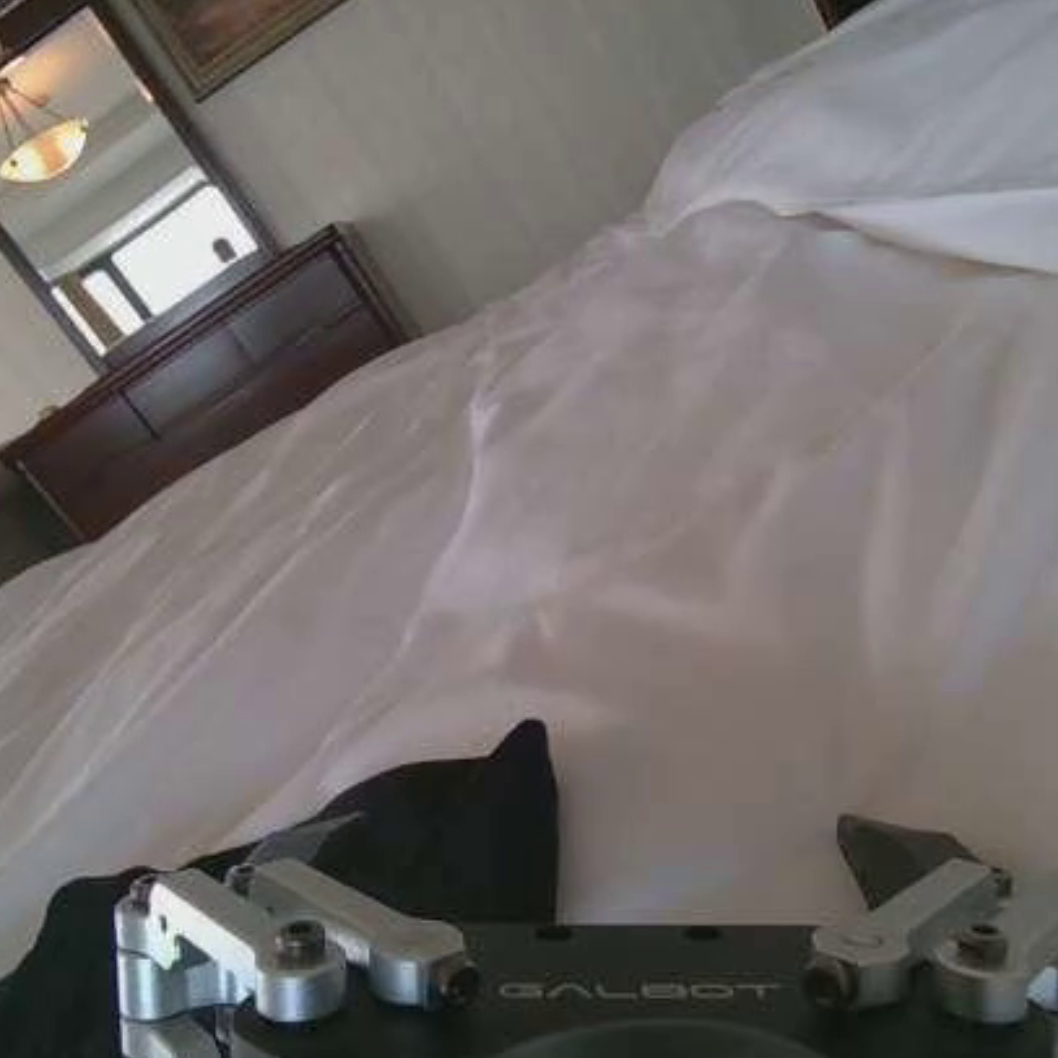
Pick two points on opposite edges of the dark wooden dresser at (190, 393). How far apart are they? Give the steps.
Physical size ≈ 112.1 cm
Endpoints: (39, 490), (373, 278)
Size in the image = √((373 − 39)² + (490 − 278)²) = 396 px
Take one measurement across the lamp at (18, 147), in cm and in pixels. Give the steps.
Physical size ≈ 25.6 cm
Endpoints: (3, 177), (45, 99)
Size in the image = √((45 − 3)² + (177 − 99)²) = 89 px
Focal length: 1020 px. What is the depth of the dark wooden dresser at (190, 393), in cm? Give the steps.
Distance from the camera = focal length × physical size ÷ size in the image = 1020 × 112.1 ÷ 396 = 288.7 cm
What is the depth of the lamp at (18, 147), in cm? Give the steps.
Distance from the camera = focal length × physical size ÷ size in the image = 1020 × 25.6 ÷ 89 = 293.4 cm
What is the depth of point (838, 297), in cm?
41.6
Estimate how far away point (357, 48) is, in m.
2.958
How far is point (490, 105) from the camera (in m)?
3.042
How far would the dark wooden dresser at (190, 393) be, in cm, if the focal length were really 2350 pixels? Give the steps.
Distance from the camera = focal length × physical size ÷ size in the image = 2350 × 112.1 ÷ 396 = 665.2 cm
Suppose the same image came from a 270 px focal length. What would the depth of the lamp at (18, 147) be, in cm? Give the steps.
Distance from the camera = focal length × physical size ÷ size in the image = 270 × 25.6 ÷ 89 = 77.7 cm
